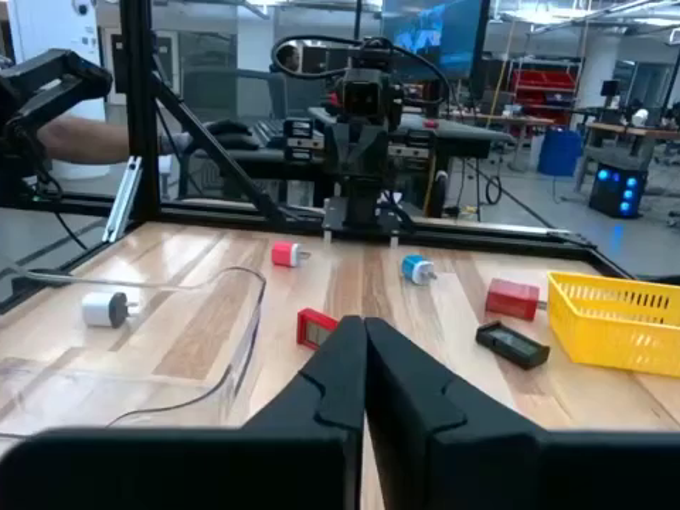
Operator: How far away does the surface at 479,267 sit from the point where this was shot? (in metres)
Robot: 0.695
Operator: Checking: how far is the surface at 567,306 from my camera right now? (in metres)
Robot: 0.460
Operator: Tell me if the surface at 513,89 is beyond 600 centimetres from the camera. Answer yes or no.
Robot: No
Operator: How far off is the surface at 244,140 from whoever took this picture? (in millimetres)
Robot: 1147
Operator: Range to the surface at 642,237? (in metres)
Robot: 4.119
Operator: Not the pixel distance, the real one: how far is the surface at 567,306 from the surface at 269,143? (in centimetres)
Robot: 88.3
